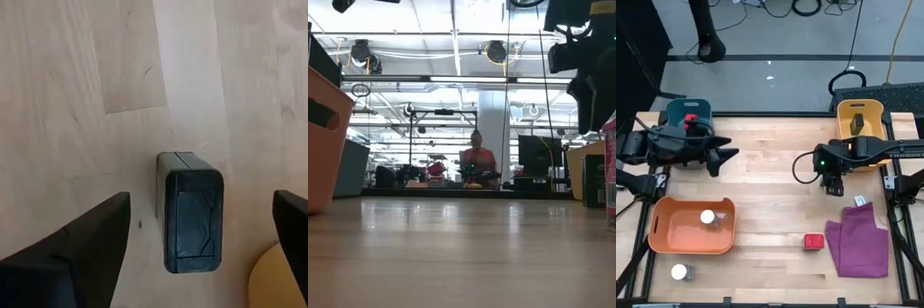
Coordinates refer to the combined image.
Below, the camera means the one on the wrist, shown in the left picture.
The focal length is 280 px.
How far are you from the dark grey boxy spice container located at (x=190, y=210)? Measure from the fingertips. Distance is 2.7 cm.
